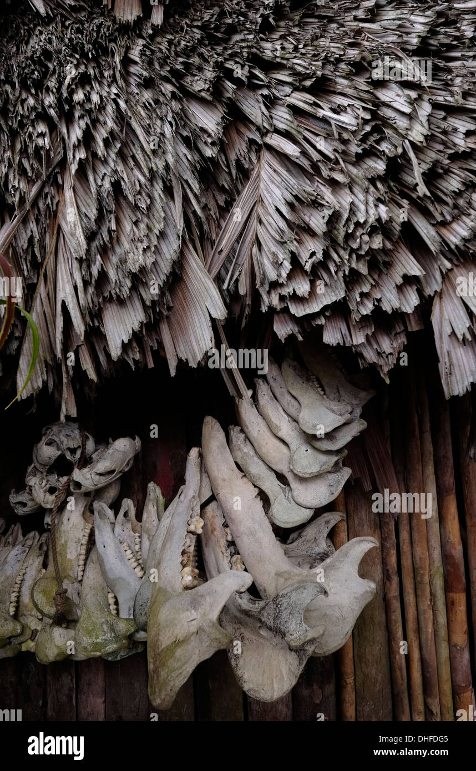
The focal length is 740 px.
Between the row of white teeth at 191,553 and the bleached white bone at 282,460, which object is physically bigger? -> The bleached white bone.
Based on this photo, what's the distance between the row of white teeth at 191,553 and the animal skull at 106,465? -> 0.172 m.
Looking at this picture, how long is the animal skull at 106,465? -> 0.113 m.
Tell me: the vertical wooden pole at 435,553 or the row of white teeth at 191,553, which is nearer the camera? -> The row of white teeth.
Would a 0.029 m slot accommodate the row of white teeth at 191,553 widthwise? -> Yes.
